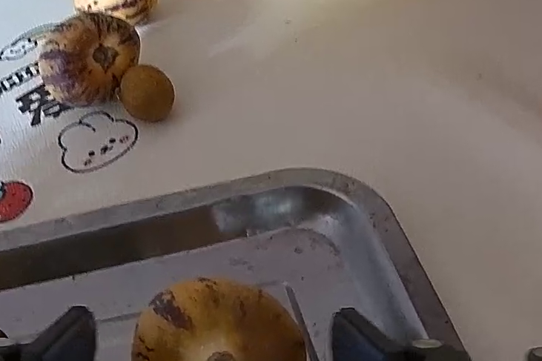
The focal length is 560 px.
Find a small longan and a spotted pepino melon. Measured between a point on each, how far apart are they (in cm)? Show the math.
Small longan: at (146, 93), depth ≈ 26.2 cm
Spotted pepino melon: at (219, 356), depth ≈ 14.3 cm
Gap in the image plane ≈ 9.6 cm
Depth gap = 26.2 - 14.3 = 11.9 cm
Distance = √(gap in the image plane² + depth gap²) = √(9.6² + 11.9²) = 15.3 cm
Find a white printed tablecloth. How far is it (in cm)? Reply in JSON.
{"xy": [393, 61], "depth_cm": 28.5}
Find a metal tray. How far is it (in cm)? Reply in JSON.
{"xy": [355, 193], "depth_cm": 21.0}
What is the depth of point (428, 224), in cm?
21.2
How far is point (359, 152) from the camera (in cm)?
24.3
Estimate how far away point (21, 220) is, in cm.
24.1
